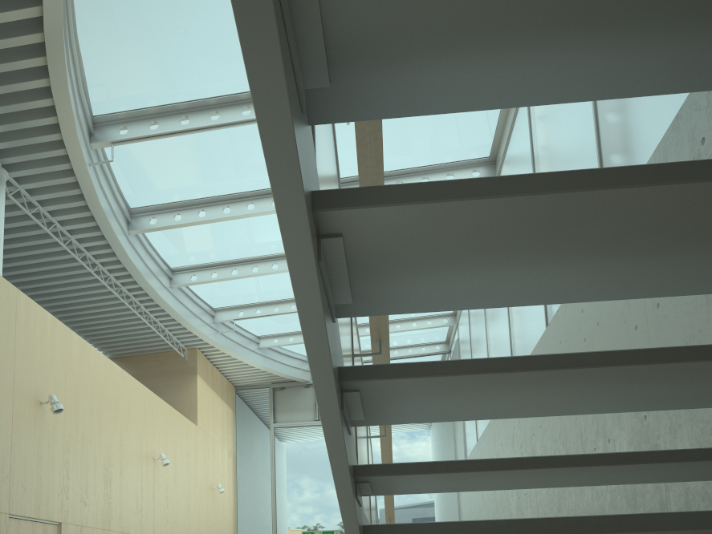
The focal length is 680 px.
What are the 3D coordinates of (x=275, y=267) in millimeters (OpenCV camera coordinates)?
(-1210, 18, 10721)

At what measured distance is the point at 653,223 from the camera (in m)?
1.33

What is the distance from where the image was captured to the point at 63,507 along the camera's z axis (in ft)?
21.0

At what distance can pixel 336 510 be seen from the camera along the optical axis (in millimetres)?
13612

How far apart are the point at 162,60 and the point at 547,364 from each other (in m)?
5.85

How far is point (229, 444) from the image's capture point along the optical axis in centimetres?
1376

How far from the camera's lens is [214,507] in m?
12.0

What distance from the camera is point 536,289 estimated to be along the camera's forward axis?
1570mm

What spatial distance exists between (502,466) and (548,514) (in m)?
4.33

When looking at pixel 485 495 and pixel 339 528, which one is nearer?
pixel 485 495

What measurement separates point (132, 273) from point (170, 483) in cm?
313

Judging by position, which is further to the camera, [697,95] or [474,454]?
[474,454]

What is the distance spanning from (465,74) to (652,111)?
10.2ft

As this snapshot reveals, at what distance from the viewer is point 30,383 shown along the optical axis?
6.25 meters

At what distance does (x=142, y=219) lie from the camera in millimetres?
8817

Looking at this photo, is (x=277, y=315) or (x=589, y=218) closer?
(x=589, y=218)

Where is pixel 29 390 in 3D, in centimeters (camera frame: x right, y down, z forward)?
(-303, 109, 622)

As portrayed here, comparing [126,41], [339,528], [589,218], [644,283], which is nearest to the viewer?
[589,218]

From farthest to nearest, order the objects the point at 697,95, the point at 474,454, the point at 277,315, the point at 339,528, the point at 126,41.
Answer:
the point at 339,528
the point at 277,315
the point at 474,454
the point at 126,41
the point at 697,95

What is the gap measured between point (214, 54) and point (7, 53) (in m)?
1.69

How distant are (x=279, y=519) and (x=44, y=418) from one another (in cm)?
825

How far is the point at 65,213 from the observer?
7739 mm

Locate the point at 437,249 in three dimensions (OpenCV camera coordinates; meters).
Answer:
(0.16, -0.03, 1.38)
